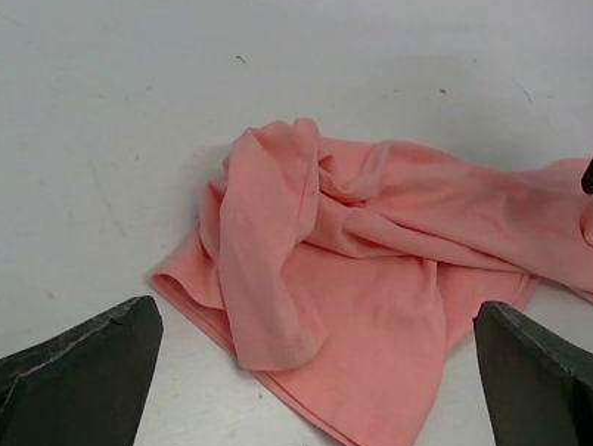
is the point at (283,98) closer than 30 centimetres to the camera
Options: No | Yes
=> No
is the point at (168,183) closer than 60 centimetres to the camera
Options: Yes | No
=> Yes
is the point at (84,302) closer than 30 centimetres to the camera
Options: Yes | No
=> No
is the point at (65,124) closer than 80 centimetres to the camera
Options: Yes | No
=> Yes
